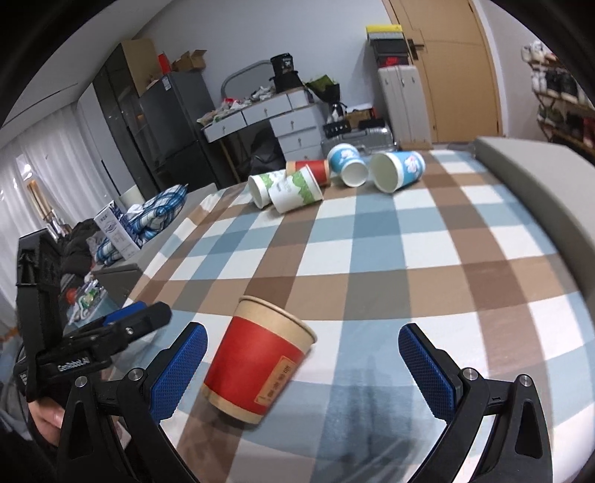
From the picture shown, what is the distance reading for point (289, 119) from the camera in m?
1.469

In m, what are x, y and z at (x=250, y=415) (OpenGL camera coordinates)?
(-0.037, -0.108, -0.126)

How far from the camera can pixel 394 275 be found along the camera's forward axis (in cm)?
22.5

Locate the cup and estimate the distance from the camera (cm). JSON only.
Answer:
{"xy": [257, 368], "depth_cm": 13.5}

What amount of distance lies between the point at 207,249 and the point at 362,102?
6.357 feet

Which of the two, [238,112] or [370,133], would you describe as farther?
[238,112]

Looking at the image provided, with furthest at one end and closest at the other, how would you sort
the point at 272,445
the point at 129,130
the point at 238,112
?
the point at 129,130
the point at 238,112
the point at 272,445

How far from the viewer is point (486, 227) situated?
0.226m

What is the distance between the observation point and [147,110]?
4.817 ft

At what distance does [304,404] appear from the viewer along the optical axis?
152 mm

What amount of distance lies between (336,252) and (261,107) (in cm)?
164.5

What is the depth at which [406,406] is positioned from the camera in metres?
0.126

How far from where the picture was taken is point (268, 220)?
16.14 inches

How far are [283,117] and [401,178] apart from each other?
149.7 cm

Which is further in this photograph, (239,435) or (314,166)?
(314,166)

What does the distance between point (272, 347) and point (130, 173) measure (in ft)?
10.146

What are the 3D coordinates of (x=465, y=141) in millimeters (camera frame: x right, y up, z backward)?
(1491, 1082, -1532)

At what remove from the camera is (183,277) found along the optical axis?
352mm
